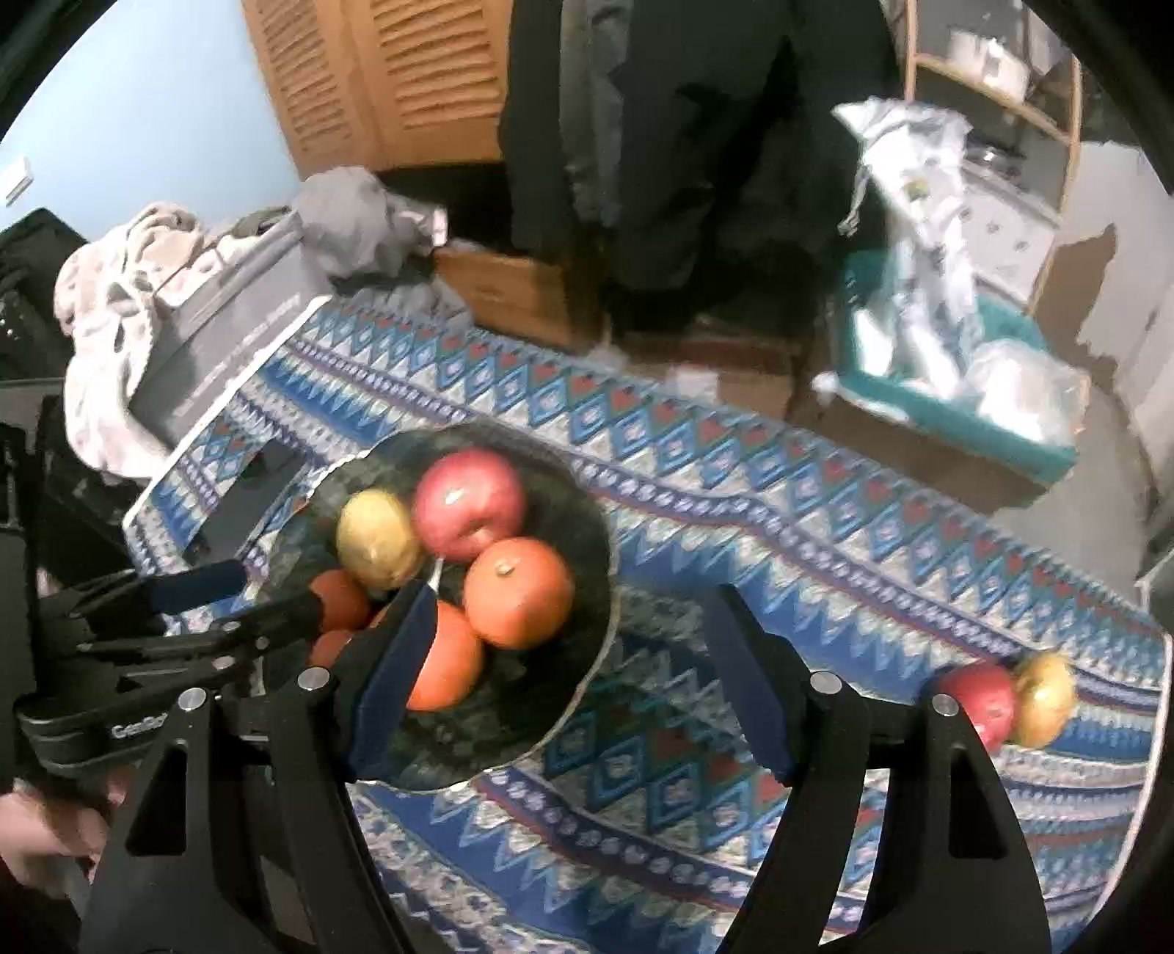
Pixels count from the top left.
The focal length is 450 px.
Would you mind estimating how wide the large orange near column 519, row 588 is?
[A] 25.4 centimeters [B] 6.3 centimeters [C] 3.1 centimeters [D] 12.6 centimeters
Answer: B
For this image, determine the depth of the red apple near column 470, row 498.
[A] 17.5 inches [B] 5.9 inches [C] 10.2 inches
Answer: C
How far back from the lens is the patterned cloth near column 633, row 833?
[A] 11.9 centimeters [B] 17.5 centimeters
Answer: B
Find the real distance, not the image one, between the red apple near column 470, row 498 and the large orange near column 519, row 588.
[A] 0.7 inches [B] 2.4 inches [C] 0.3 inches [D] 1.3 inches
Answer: B
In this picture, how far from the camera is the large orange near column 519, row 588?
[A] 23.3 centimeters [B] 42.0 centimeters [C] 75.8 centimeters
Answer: A
